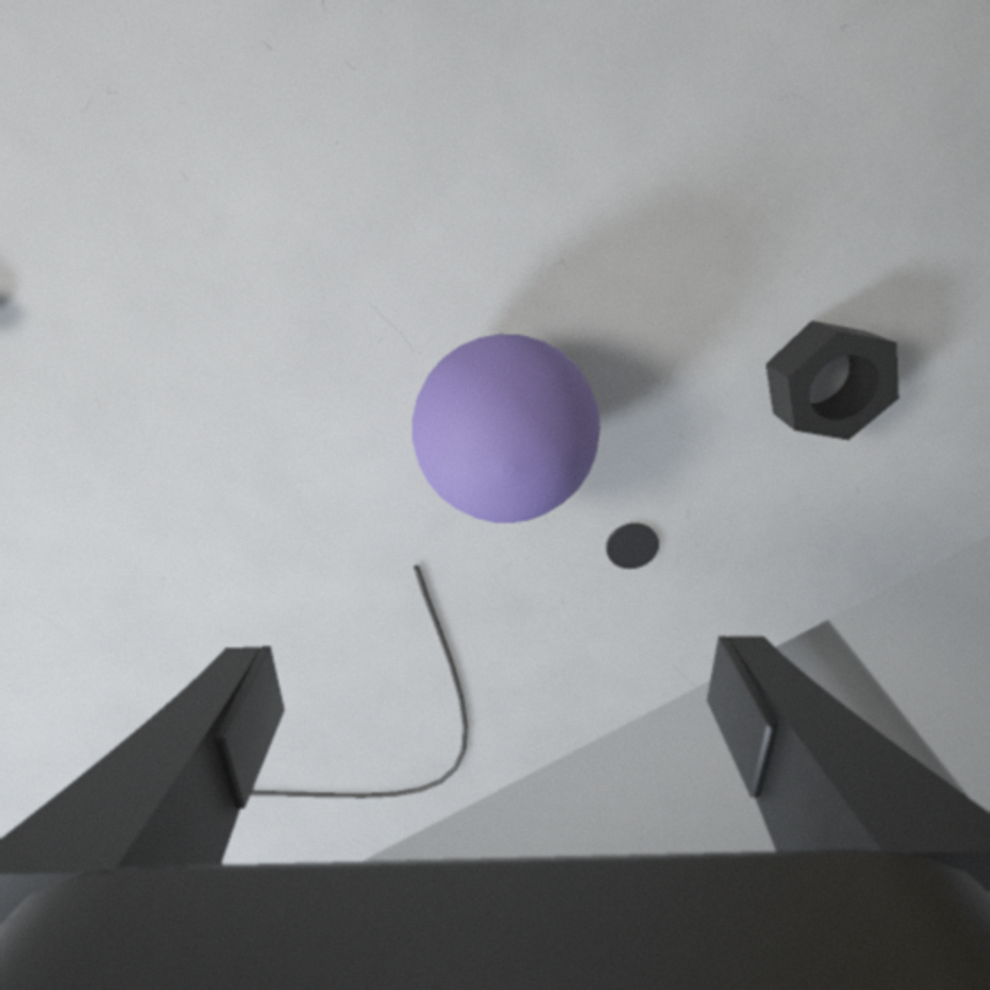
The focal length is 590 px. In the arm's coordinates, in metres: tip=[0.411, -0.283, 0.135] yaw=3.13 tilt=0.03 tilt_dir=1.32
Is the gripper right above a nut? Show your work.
Nut: pixel (851, 398)
Going straight down, the gripper lands at: (493, 499)
Gap right in the picture ≈ 0.140 m
Gap up in the picture ≈ 0.014 m
Picture right, in the arm's axes = (cos(yaw), sin(yaw)) = (cos(3.13), sin(3.13)) = (-1.000, 0.012)
Picture up, in the arm's axes = (-sin(yaw), cos(yaw)) = (-0.012, -1.000)
Move = gap right × picture right + gap up × picture up = 0.140 × (-1.000, 0.012) + 0.014 × (-0.012, -1.000) = (-0.140, -0.012) m
New position = tip + move = (0.411, -0.283) + (-0.140, -0.012) = (0.271, -0.295) m
Distance to move = √((-0.140)² + (-0.012)²) = 0.141 m
Lined up (within 0.02 m)? 0.141 ≥ 0.02, so no
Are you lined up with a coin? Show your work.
Coin: pixel (632, 545)
Going straight down, the gripper lands at: (493, 499)
Gap right in the picture ≈ 0.063 m
Gap up in the picture ≈ -0.057 m
Picture right, in the arm's axes = (cos(yaw), sin(yaw)) = (cos(3.13), sin(3.13)) = (-1.000, 0.012)
Picture up, in the arm's axes = (-sin(yaw), cos(yaw)) = (-0.012, -1.000)
Move = gap right × picture right + gap up × picture up = 0.063 × (-1.000, 0.012) + (-0.057) × (-0.012, -1.000) = (-0.062, 0.058) m
New position = tip + move = (0.411, -0.283) + (-0.062, 0.058) = (0.349, -0.225) m
Distance to move = √((-0.062)² + 0.058²) = 0.085 m
Lined up (within 0.02 m)? 0.085 ≥ 0.02, so no
